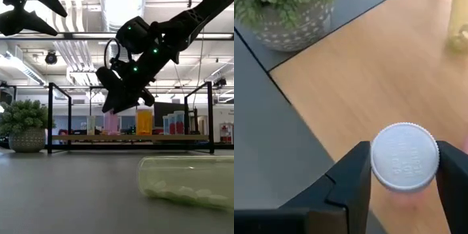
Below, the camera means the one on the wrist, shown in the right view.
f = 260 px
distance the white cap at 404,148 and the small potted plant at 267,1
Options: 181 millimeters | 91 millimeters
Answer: 181 millimeters
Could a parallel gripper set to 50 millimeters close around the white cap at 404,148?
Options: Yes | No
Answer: Yes
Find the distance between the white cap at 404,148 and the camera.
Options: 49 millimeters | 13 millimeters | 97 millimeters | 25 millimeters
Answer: 97 millimeters
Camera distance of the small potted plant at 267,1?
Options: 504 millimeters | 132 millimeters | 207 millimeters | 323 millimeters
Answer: 207 millimeters
